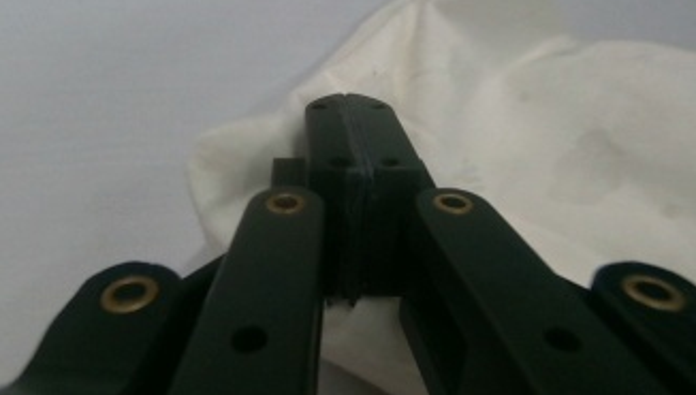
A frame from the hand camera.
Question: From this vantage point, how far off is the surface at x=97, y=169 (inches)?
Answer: Maybe 4.5 in.

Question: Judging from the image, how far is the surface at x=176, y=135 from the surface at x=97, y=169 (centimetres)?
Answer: approx 2.2 cm

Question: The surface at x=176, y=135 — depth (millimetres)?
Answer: Depth: 122 mm.

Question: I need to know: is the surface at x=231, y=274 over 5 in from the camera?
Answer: No.

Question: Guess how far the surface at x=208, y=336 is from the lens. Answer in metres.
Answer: It's 0.053 m away.

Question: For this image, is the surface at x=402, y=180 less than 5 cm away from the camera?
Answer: No.

